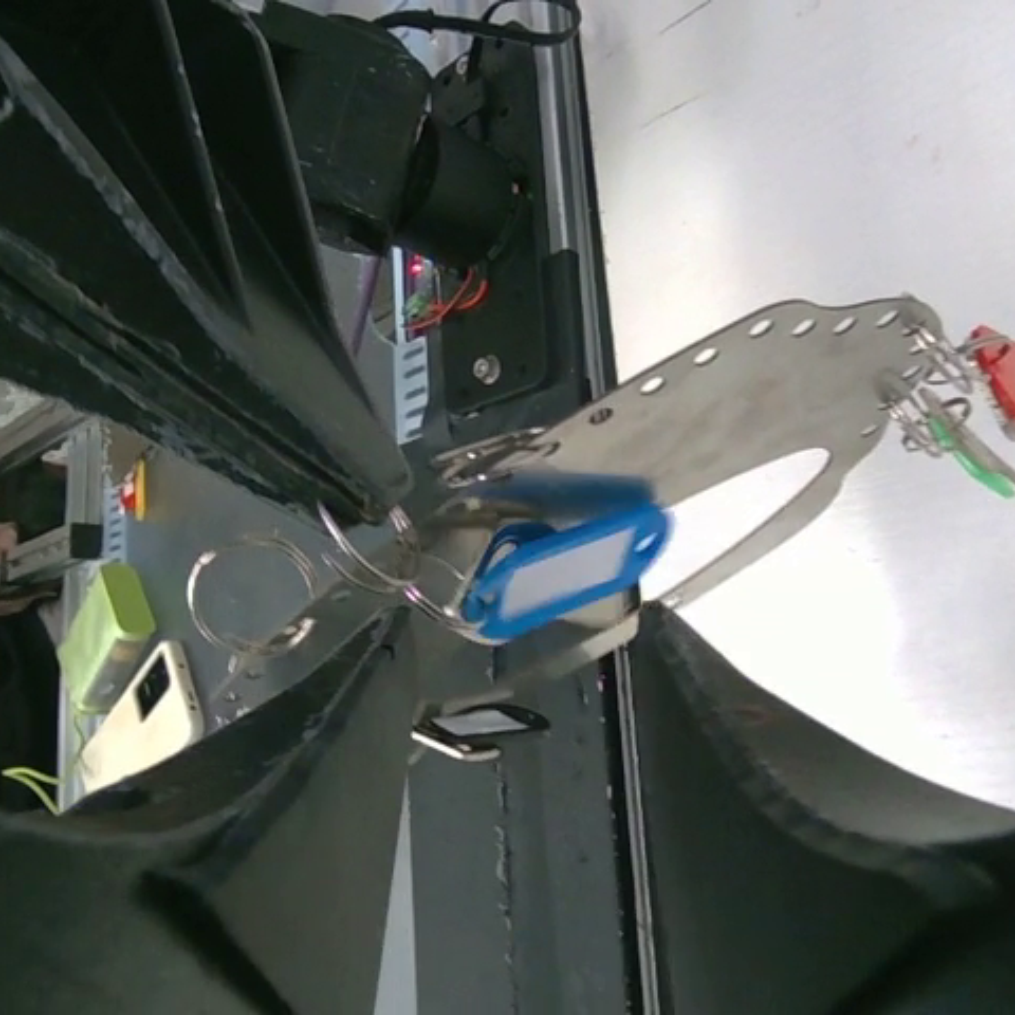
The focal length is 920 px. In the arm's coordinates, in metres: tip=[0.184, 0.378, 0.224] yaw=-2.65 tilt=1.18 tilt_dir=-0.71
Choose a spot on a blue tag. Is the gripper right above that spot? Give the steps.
Blue tag: at (552, 569)
Spot straight below the gripper: (942, 644)
Offset right in the picture ≈ -0.006 m
Offset up in the picture ≈ 0.011 m
Picture right, in the arm's axes = (cos(yaw), sin(yaw)) = (cos(-2.65), sin(-2.65)) = (-0.882, -0.472)
Picture up, in the arm's axes = (-sin(yaw), cos(yaw)) = (0.472, -0.882)
Move = offset right × picture right + offset up × picture up = -0.006 × (-0.882, -0.472) + 0.011 × (0.472, -0.882) = (0.010, -0.007) m
Target = tip + move = (0.184, 0.378) + (0.010, -0.007) = (0.194, 0.371) m
Distance to move = √(0.010² + (-0.007)²) = 0.012 m
Lined up (within 0.02 m)? 0.012 < 0.02, so yes
